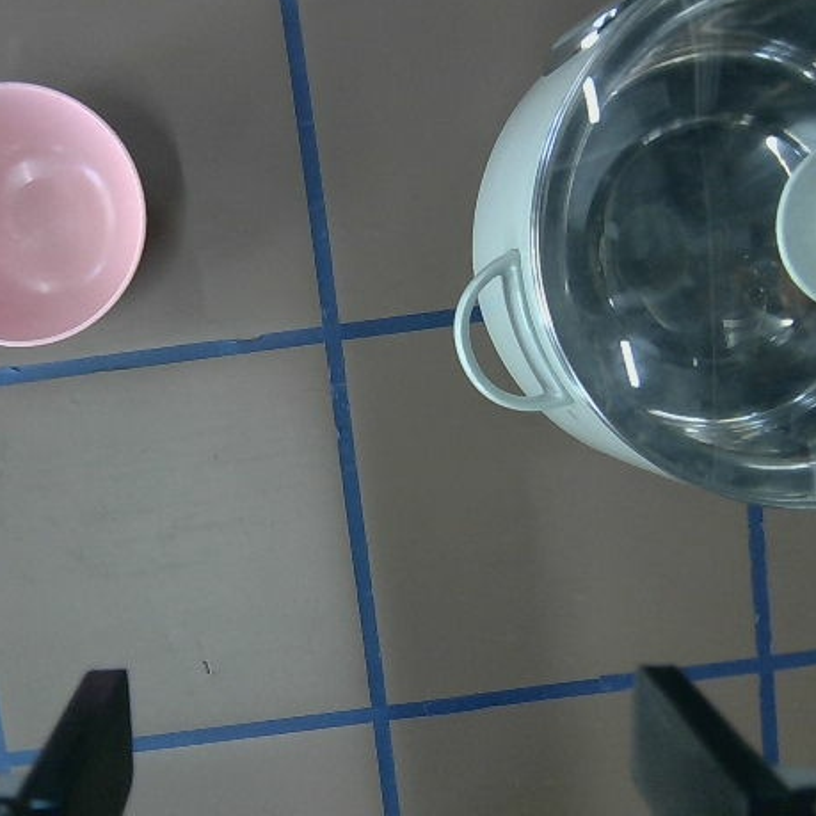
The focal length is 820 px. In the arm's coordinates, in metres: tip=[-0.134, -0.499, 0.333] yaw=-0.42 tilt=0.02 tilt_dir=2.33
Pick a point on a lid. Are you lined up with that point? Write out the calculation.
Lid: pixel (712, 144)
Going straight down, the gripper lands at: (341, 432)
Error right in the image ≈ 0.194 m
Error up in the image ≈ 0.158 m
Image right, in the arm's axes = (cos(yaw), sin(yaw)) = (cos(-0.42), sin(-0.42)) = (0.913, -0.408)
Image up, in the arm's axes = (-sin(yaw), cos(yaw)) = (0.408, 0.913)
Move = error right * image right + error up * image up = 0.194 * (0.913, -0.408) + 0.158 * (0.408, 0.913) = (0.242, 0.065) m
Goal = tip + move = (-0.134, -0.499) + (0.242, 0.065) = (0.108, -0.434) m
Length of the move = sqrt(0.242^2 + 0.065^2) = 0.251 m
Lined up (within 0.02 m)? 0.251 >= 0.02, so no
